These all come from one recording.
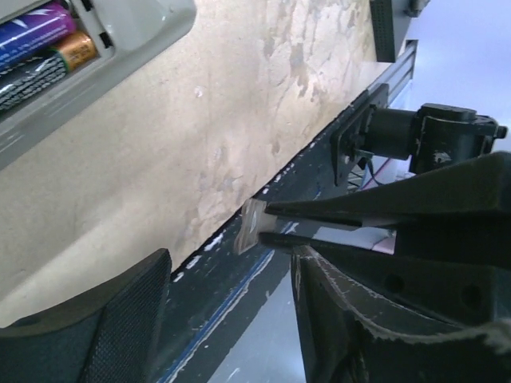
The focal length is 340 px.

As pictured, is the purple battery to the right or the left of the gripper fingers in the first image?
left

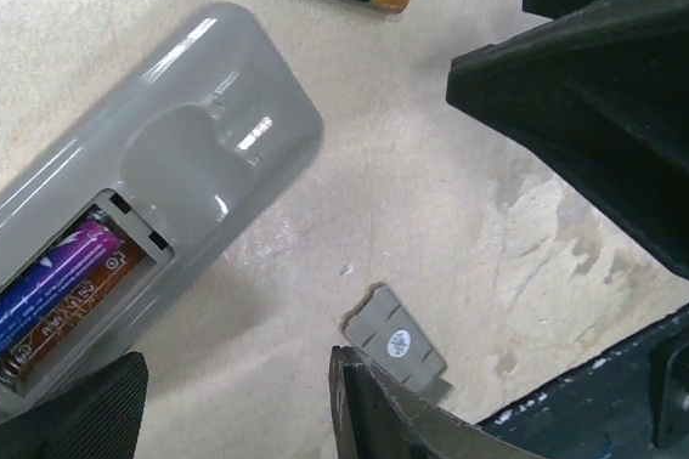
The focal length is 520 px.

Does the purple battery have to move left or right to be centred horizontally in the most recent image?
right

